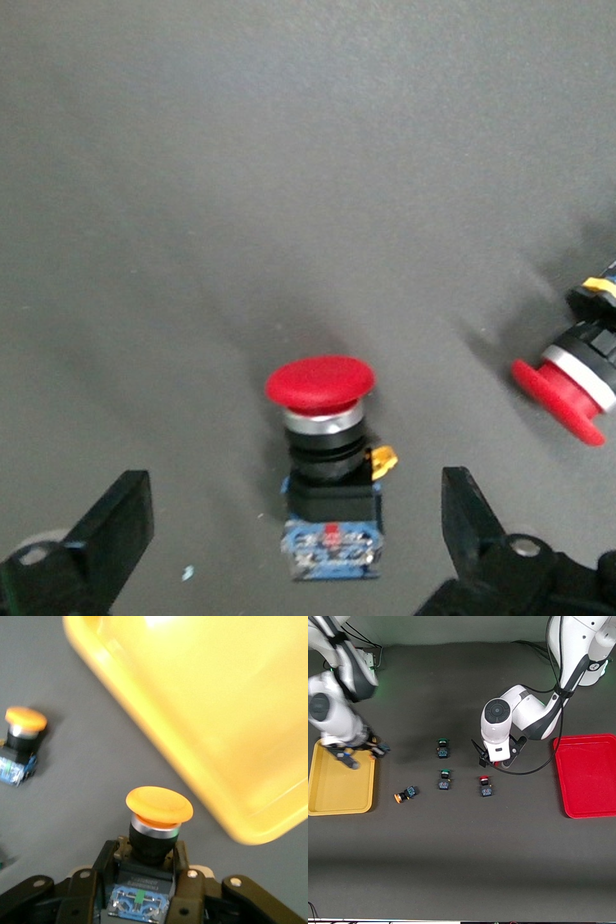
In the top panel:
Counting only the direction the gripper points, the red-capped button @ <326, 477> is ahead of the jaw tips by 6 mm.
